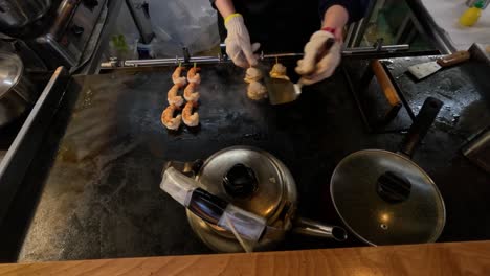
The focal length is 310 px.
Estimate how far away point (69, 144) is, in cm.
86.7
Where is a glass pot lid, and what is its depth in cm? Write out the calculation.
Pixel: (386, 199)
Edges: (334, 171), (442, 228)
Apparent span = √((442 − 334)² + (228 − 171)²) = 122 px
Physical span ≈ 22.9 cm
Distance from the camera = focal length × physical span ÷ apparent span = 310 × 22.9 ÷ 122 = 58.2 cm
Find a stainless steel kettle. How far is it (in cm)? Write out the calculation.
Pixel: (240, 201)
Edges: (164, 176), (344, 234)
Apparent span = √((344 − 164)² + (234 − 176)²) = 189 px
Physical span ≈ 37.1 cm
Distance from the camera = focal length × physical span ÷ apparent span = 310 × 37.1 ÷ 189 = 60.9 cm
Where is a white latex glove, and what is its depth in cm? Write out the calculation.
Pixel: (324, 63)
Edges: (306, 84), (331, 32)
Apparent span = √((331 − 306)² + (84 − 32)²) = 58 px
Physical span ≈ 15.5 cm
Distance from the camera = focal length × physical span ÷ apparent span = 310 × 15.5 ÷ 58 = 82.8 cm
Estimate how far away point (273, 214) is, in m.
0.60
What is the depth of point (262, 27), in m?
1.15
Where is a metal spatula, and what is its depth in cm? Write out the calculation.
Pixel: (288, 87)
Edges: (269, 100), (334, 42)
Apparent span = √((334 − 269)² + (100 − 42)²) = 87 px
Physical span ≈ 25.8 cm
Distance from the camera = focal length × physical span ÷ apparent span = 310 × 25.8 ÷ 87 = 91.9 cm
